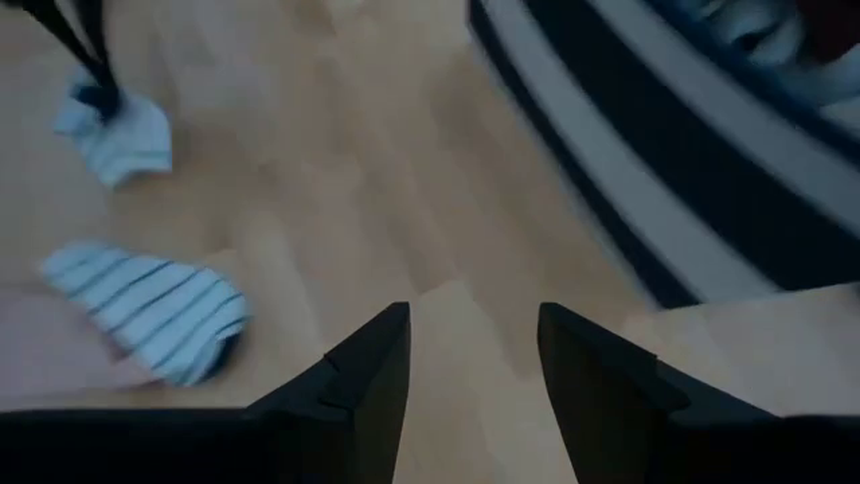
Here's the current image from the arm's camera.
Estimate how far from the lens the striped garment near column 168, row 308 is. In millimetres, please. 330
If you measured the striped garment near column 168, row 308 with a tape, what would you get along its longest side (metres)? 0.133
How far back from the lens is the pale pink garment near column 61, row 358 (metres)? 0.336
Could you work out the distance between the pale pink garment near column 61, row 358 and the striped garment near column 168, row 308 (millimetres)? 97
